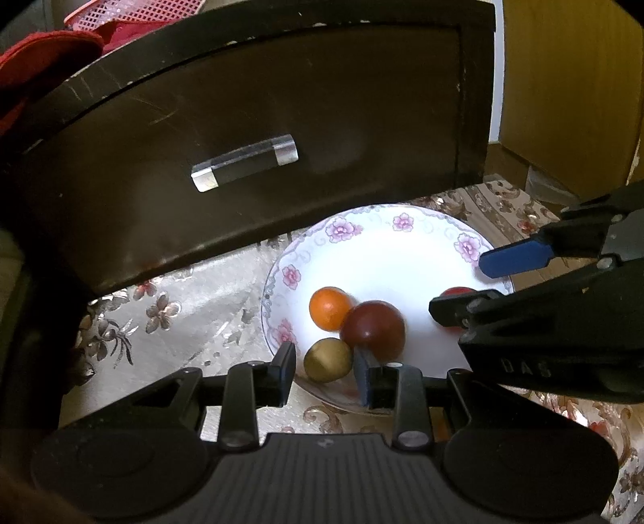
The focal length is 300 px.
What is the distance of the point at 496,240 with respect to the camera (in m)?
0.250

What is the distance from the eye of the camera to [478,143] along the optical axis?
0.281 metres

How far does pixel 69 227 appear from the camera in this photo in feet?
0.691

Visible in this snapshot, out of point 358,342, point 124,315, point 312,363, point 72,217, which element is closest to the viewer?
point 312,363

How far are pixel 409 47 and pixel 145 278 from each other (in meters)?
0.343

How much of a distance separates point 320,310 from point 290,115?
0.158 meters

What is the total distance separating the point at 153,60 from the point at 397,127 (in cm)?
21.9

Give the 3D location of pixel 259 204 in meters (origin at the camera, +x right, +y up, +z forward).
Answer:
(-0.060, 0.070, 0.271)

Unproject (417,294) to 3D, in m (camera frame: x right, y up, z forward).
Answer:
(0.071, -0.012, 0.221)

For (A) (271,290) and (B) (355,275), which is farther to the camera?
(B) (355,275)

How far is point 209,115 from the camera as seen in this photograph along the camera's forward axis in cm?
19.8

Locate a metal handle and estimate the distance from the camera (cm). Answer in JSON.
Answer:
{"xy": [245, 162], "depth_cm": 22.0}

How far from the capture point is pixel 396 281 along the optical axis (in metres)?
0.232

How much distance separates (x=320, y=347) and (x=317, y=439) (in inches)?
3.26

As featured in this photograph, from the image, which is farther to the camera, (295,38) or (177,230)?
(177,230)

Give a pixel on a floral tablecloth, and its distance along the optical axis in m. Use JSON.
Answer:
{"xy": [181, 315], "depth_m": 0.248}

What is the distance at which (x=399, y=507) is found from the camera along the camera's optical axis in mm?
40

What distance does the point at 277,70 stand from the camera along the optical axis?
0.617ft

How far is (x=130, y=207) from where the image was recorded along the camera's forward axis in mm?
226
